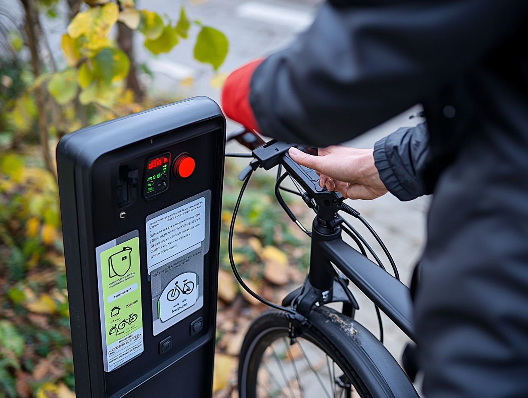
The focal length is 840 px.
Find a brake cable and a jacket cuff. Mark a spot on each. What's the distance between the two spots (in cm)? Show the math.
Brake cable: at (234, 265), depth ~ 158.3 cm
Jacket cuff: at (389, 172), depth ~ 143.8 cm
Difference in the image plane ~ 32.1 cm
Depth difference = 158.3 - 143.8 = 14.5 cm
Straight-line distance = sqrt(difference in the image plane**2 + depth difference**2) = sqrt(32.1**2 + 14.5**2) = 35.2 cm
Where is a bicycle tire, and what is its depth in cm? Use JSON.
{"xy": [323, 336], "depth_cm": 160.0}
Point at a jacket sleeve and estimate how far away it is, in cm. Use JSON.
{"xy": [404, 161], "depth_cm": 142.2}
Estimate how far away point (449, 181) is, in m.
1.11
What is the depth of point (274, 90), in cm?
115.4
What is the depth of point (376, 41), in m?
1.06
